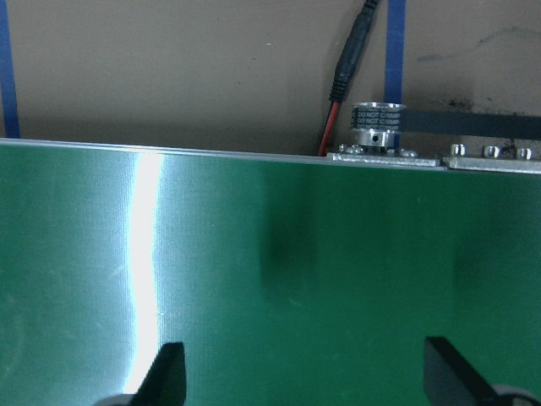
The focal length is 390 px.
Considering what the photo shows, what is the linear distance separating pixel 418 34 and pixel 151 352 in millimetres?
226

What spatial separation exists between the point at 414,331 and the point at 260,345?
75 millimetres

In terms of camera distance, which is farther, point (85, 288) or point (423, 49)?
point (423, 49)

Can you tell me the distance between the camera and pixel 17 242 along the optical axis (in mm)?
197

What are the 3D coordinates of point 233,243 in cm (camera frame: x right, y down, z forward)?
(-2.0, 2.0, 18.6)

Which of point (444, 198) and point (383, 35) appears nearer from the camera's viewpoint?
point (444, 198)

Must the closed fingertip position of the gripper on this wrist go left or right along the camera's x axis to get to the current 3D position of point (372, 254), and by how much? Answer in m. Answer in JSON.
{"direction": "right", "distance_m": 0.034}

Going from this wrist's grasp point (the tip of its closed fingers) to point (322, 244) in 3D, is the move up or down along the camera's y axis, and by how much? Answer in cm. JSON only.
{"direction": "up", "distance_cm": 3.9}

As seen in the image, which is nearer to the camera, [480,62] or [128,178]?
[128,178]

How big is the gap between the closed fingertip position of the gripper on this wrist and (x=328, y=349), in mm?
37

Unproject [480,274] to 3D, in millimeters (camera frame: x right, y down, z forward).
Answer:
(93, 34, 178)

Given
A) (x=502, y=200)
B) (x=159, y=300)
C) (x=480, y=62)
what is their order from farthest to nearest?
(x=480, y=62) > (x=159, y=300) > (x=502, y=200)

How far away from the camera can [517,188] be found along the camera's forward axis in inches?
6.63

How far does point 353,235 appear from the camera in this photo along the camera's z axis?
0.590 feet

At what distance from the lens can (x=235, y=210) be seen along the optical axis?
183 mm

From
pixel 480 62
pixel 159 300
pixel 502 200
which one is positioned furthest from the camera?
pixel 480 62

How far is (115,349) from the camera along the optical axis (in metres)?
0.202

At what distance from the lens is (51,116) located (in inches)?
9.84

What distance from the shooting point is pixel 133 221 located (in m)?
0.189

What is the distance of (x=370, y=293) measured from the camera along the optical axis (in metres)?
0.184

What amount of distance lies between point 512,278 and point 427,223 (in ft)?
0.153

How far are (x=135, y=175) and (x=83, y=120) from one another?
9.4cm

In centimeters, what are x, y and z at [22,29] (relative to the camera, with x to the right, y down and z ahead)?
(-15.8, -10.7, 24.2)

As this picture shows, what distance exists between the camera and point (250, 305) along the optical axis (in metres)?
0.191

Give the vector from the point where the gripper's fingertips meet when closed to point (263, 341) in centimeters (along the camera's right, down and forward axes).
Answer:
(-1.7, 1.0, 3.4)

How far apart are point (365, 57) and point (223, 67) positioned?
0.084 meters

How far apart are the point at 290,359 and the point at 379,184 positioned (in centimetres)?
9.7
